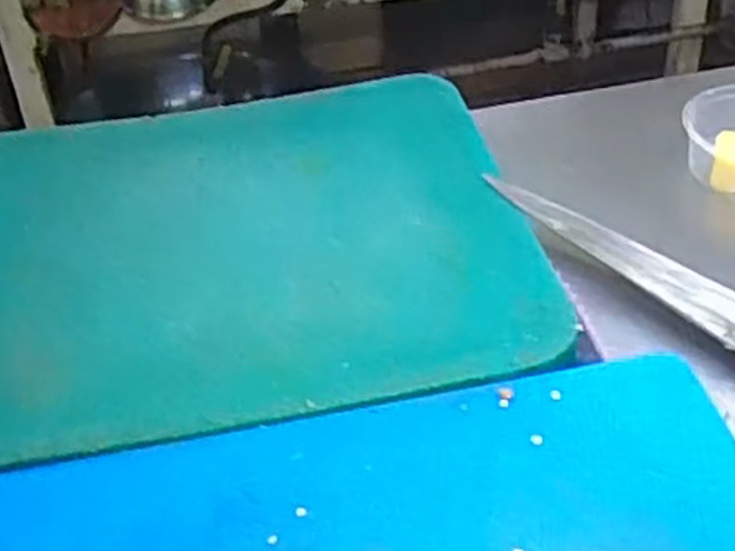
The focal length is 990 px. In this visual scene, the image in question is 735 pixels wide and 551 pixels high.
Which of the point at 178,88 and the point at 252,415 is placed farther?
the point at 178,88

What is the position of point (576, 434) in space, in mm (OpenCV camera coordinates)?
(109, 82, 519)

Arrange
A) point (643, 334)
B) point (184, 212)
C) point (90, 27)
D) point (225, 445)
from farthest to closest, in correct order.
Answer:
point (90, 27)
point (184, 212)
point (643, 334)
point (225, 445)

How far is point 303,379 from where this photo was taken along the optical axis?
55.4 centimetres

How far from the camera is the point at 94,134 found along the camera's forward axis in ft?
2.49

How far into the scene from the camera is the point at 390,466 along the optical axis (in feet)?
1.68

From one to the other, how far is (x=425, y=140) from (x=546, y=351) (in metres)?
0.23

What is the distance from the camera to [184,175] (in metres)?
0.72

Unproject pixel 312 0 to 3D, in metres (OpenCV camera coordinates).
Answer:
(-0.100, -0.498, 1.770)

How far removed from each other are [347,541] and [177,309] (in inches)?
7.72

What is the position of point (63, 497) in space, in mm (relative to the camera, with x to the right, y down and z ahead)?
(-149, 109, 503)

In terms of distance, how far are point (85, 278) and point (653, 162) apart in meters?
0.41

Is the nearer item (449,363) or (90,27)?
(449,363)

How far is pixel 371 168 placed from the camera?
709 mm

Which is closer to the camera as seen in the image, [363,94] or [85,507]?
[85,507]

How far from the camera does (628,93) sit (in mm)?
818

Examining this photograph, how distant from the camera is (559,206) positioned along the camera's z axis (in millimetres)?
664

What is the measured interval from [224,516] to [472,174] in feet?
1.01

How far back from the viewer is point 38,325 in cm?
60.1

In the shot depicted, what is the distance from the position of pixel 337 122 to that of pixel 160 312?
229 mm

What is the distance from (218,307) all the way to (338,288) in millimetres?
74

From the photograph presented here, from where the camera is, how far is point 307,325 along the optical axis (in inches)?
23.27

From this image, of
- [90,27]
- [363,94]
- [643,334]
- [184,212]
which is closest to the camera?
[643,334]
